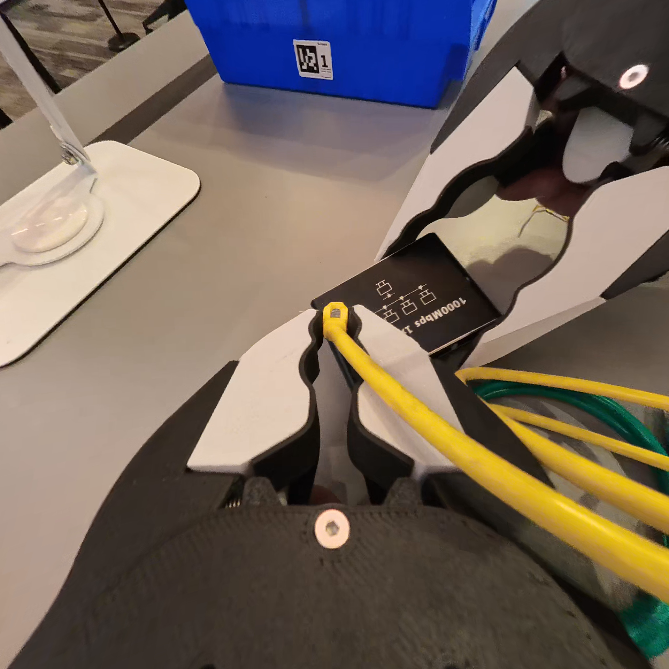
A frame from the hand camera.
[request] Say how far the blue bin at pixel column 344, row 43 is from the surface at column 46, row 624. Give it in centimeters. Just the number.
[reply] 39.0
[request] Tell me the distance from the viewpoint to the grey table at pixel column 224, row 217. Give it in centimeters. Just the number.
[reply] 24.5
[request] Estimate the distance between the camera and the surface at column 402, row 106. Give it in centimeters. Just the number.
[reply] 29.3
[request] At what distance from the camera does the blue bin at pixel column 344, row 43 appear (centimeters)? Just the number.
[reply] 26.3
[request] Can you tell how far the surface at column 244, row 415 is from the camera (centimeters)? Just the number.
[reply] 7.5
